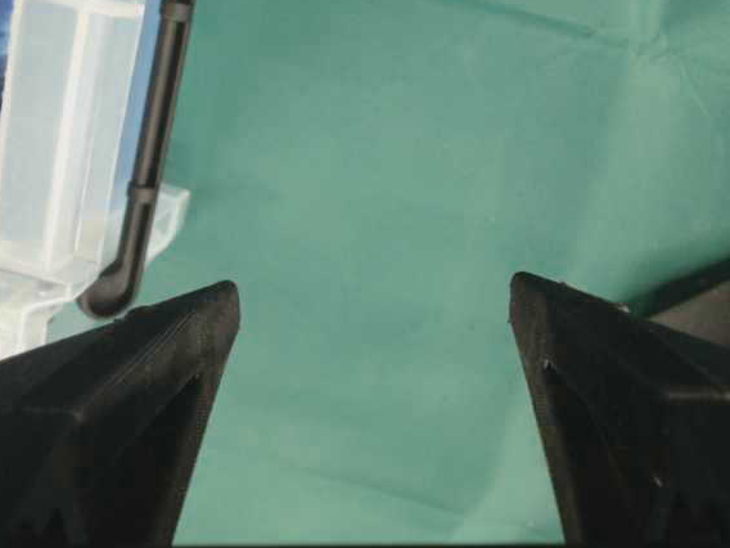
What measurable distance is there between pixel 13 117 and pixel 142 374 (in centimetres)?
8.0

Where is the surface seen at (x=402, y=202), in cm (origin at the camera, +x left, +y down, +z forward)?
(-1.4, -2.7, 31.6)

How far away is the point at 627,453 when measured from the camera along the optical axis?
109mm

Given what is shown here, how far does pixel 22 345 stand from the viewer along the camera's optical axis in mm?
191

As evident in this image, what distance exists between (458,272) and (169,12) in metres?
0.16

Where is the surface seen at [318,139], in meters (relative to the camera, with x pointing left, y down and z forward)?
(0.017, -0.050, 0.310)

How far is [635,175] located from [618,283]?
4.3 centimetres

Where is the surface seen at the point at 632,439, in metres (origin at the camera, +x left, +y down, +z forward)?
(-0.033, 0.021, 0.104)

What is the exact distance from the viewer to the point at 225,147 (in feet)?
1.03

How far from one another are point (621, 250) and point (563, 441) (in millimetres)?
195

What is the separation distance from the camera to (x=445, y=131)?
0.995 feet

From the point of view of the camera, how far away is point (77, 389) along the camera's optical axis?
101mm

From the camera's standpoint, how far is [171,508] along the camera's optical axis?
0.429 feet

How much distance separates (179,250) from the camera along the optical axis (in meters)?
0.34

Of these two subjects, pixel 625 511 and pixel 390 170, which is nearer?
pixel 625 511

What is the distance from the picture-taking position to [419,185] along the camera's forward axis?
0.31m

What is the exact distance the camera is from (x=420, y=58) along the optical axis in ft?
0.96

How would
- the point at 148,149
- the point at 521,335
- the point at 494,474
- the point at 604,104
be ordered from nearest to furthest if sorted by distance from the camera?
the point at 521,335 < the point at 148,149 < the point at 604,104 < the point at 494,474

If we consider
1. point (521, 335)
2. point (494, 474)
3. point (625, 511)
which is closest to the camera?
point (625, 511)

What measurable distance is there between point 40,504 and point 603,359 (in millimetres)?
72

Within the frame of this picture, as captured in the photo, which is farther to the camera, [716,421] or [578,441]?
[578,441]

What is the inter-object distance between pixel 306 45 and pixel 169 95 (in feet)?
0.30

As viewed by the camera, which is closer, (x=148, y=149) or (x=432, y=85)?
(x=148, y=149)
